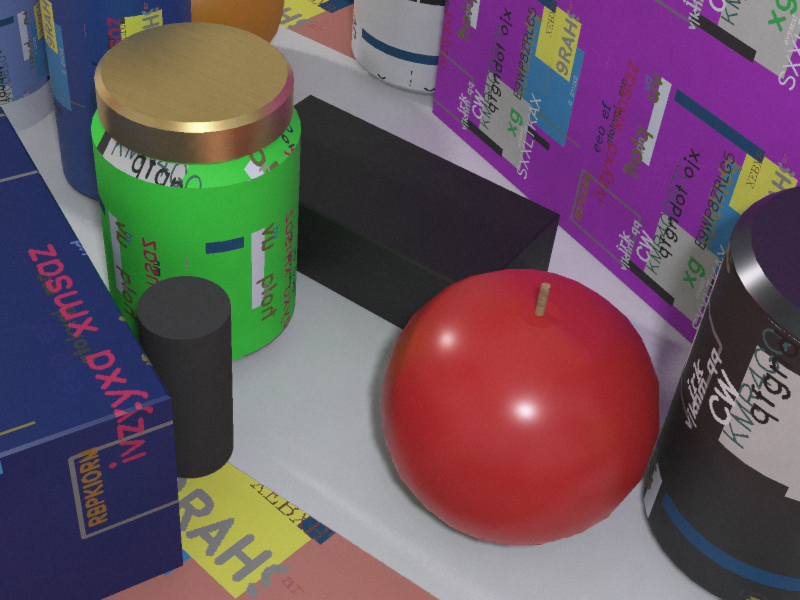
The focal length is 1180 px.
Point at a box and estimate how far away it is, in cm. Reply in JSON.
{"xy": [402, 217], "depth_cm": 41.9}
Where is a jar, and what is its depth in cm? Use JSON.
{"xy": [200, 171], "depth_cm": 34.6}
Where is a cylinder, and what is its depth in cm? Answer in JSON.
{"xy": [192, 367], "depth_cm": 33.5}
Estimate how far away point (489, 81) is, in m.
0.48
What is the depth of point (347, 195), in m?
0.42
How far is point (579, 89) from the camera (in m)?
0.44
